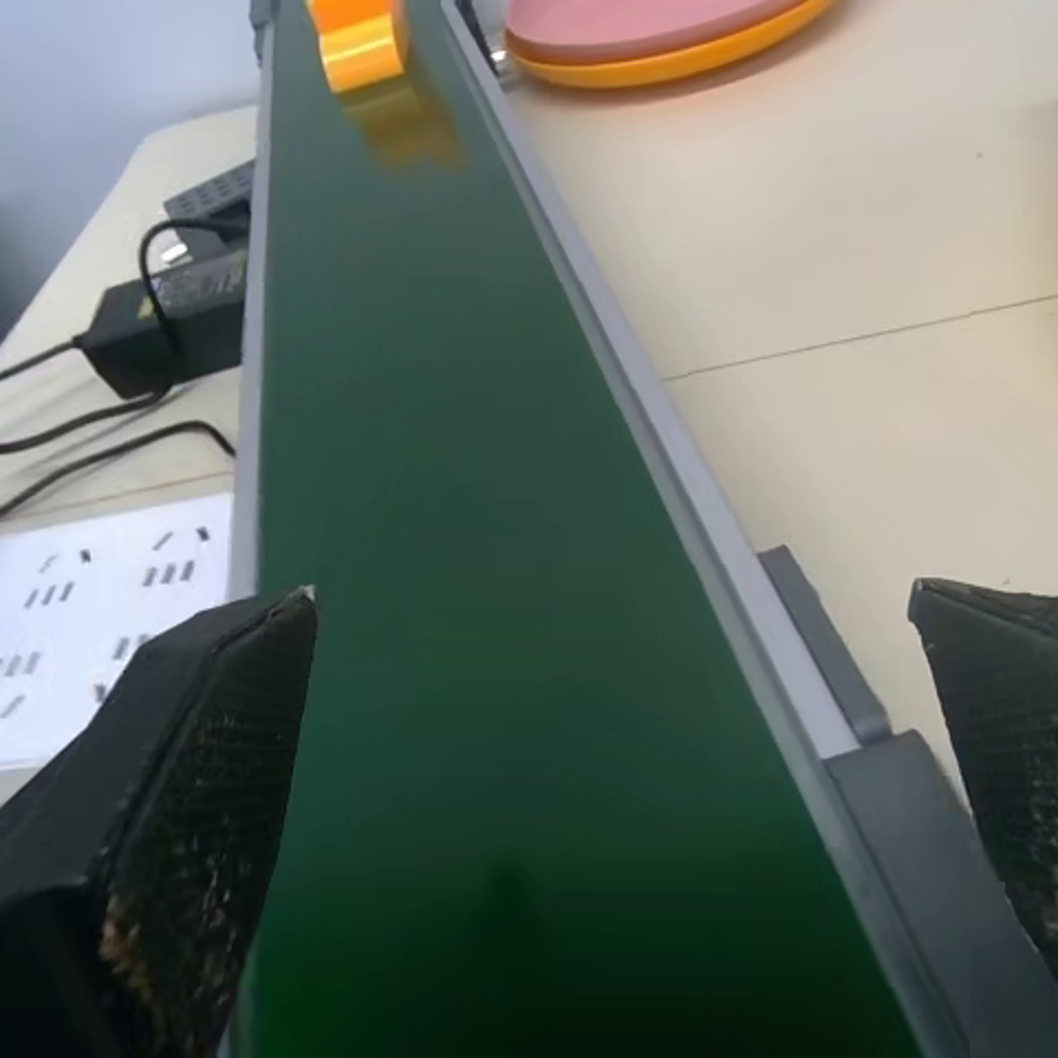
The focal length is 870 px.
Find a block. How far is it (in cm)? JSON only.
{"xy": [362, 38], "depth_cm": 37.3}
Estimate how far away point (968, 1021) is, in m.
0.094
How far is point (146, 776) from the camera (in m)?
0.063
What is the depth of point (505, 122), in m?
0.311
